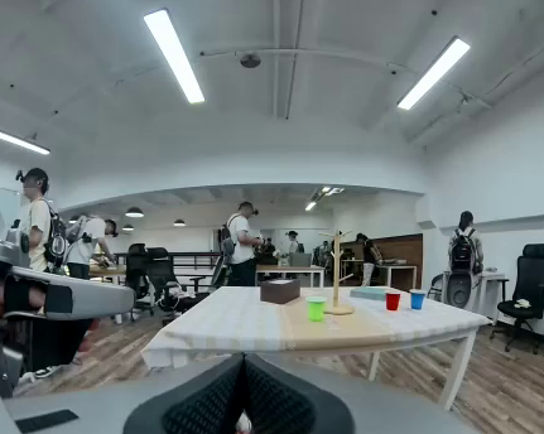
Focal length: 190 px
quick check: the surface at (396, 143) or the surface at (239, 90) closer to cam?
=> surface at (239, 90)
How far does the surface at (285, 101) lie from the point of view of this shot? I need it in m. Just the number.
=> 3.32
Between the surface at (295, 159) and the surface at (134, 358), which is at greater depth?
=> surface at (295, 159)
How far away from the viewer does the surface at (292, 138) sit? I need it in m. Just the number.
=> 3.74
Along the viewing direction, how far away is the surface at (134, 352)? I need it in m. Just the number.
=> 1.41
Measure the surface at (292, 138) to the surface at (285, 101), straight line. I need it in m. Just the number.
=> 0.69
